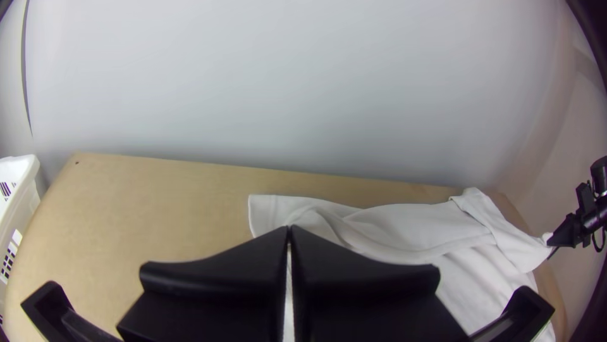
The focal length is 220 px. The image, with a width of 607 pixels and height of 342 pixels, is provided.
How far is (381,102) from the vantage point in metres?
0.379

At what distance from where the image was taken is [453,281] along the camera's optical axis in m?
0.202

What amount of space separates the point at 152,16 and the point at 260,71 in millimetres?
211

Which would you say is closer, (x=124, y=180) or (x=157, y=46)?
(x=124, y=180)

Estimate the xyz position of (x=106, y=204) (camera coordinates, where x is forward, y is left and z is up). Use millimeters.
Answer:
(182, 206, -33)

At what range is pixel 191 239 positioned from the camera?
0.188 meters

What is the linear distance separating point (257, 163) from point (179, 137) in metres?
0.163

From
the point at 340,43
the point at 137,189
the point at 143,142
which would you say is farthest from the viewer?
the point at 143,142

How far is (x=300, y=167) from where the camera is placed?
452 mm

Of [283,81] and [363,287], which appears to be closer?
[363,287]

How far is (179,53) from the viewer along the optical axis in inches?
10.83

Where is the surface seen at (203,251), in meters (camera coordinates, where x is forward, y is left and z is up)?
(0.182, 0.078, -0.070)

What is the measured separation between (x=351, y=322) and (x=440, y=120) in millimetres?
546

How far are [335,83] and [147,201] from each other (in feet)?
1.098

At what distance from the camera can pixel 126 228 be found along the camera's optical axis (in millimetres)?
171

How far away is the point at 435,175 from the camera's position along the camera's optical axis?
542 millimetres

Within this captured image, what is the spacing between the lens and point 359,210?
23.7cm

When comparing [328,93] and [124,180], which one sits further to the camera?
[328,93]

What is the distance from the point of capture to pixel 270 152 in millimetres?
421

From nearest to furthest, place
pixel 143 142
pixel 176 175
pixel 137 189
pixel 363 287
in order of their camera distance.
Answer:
pixel 363 287, pixel 137 189, pixel 176 175, pixel 143 142

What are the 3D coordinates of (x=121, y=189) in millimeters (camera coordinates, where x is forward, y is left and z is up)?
(205, 199, -17)

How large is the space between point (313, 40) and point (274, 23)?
0.225 feet

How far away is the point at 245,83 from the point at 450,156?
0.576 m
